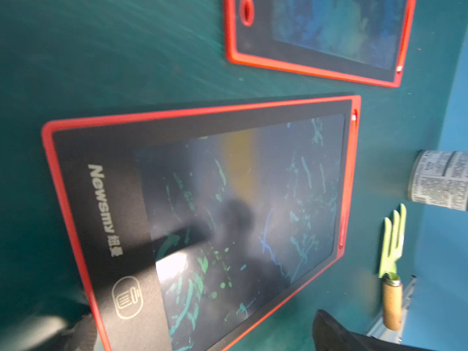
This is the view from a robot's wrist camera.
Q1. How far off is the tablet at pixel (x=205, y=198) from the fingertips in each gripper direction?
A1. Right: 0.0 cm, up: 3.2 cm and forward: 3.7 cm.

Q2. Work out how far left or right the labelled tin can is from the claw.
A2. Right: 30.3 cm.

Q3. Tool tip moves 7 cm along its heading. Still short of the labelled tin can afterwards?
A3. Yes.

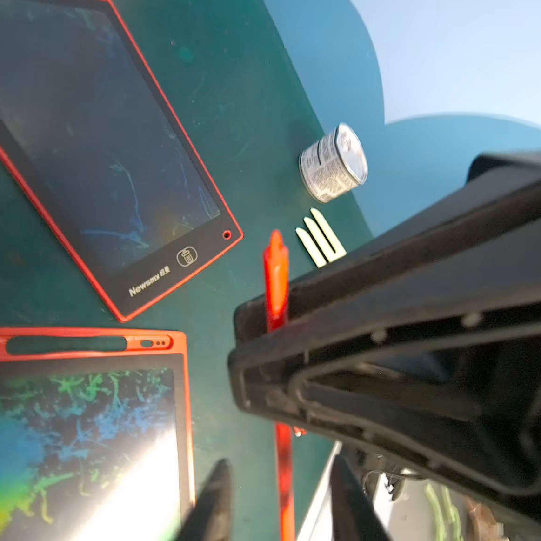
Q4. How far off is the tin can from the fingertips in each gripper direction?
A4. Right: 6.1 cm, up: 4.2 cm and forward: 33.5 cm.

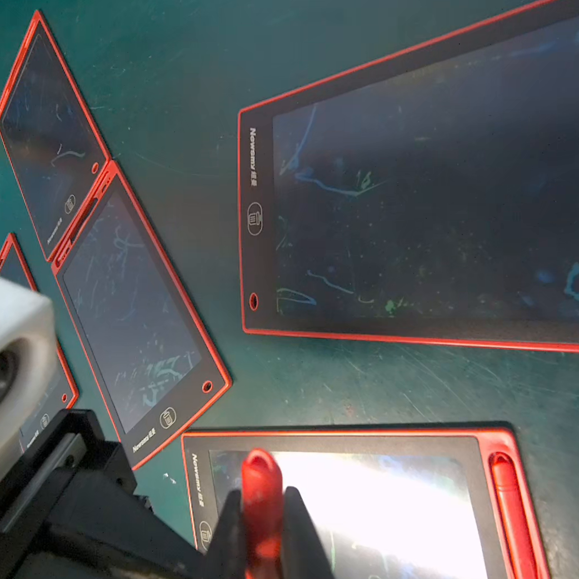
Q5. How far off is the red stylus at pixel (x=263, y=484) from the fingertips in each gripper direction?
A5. Left: 0.3 cm, up: 1.7 cm and back: 0.4 cm.

